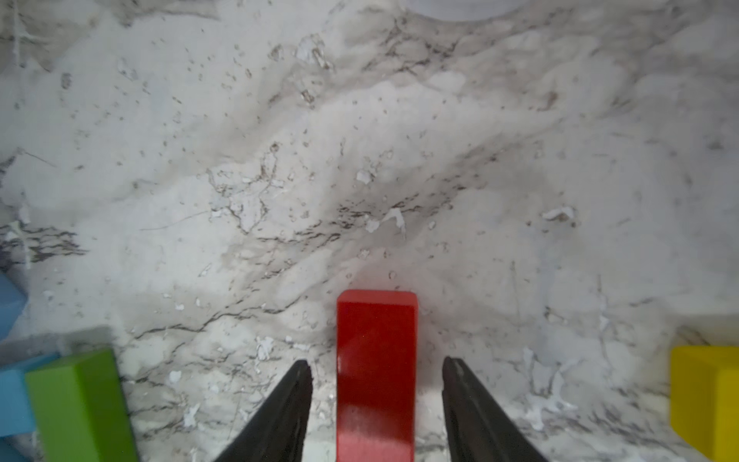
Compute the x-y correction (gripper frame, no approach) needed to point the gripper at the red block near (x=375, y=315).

right: 0.001 m, then up: 0.021 m

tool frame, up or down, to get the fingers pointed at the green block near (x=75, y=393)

down

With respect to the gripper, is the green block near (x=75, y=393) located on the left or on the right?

left

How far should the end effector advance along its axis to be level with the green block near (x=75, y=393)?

about 0.006 m

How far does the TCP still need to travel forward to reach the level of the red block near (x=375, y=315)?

about 0.008 m

